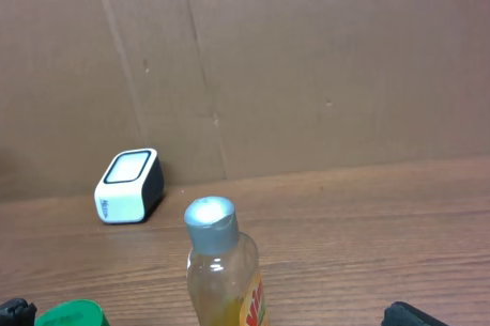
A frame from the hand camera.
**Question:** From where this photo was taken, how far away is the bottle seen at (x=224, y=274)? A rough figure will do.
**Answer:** Depth: 21 cm.

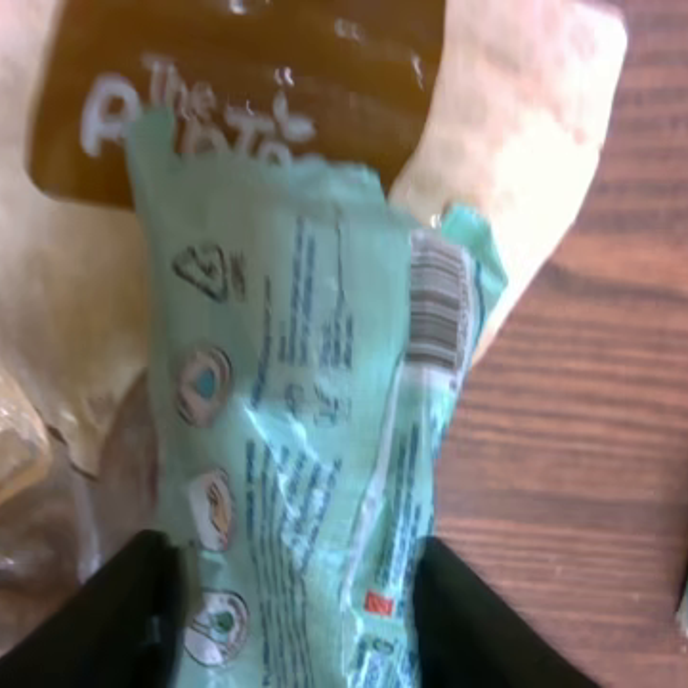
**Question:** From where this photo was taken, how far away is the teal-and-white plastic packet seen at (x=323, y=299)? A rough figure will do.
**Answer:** Depth: 9 cm.

